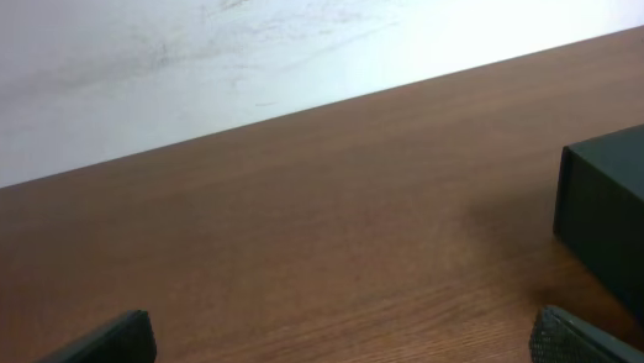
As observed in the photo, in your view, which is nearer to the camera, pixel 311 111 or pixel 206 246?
pixel 206 246

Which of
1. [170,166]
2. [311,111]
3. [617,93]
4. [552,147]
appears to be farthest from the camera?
[311,111]

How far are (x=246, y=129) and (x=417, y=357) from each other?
0.45m

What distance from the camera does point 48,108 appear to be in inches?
23.29

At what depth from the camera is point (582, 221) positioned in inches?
10.65

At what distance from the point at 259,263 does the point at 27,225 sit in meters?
0.35

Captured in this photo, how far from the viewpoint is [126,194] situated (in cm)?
53.1

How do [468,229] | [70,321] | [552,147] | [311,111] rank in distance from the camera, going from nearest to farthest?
[468,229]
[70,321]
[552,147]
[311,111]

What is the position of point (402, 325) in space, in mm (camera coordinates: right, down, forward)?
(57, 102, 279)

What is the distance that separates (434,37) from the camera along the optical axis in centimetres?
59.5

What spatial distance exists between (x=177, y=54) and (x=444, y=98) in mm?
380

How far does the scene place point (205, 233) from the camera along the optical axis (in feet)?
1.39

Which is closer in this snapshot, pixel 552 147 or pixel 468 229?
pixel 468 229

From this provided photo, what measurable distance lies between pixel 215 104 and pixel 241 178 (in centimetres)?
17.1

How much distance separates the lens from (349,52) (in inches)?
23.40

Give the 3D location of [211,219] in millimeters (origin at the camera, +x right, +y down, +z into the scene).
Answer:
(-119, 41, 441)

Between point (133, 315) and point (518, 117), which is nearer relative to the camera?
point (133, 315)

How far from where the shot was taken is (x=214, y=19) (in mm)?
554

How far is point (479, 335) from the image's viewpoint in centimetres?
25.9

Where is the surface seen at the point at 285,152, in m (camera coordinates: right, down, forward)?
(-0.047, -0.038, 0.531)

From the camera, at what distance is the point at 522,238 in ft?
1.04

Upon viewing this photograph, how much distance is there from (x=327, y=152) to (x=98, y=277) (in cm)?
28.1

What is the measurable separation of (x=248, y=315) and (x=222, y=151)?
30.8 cm
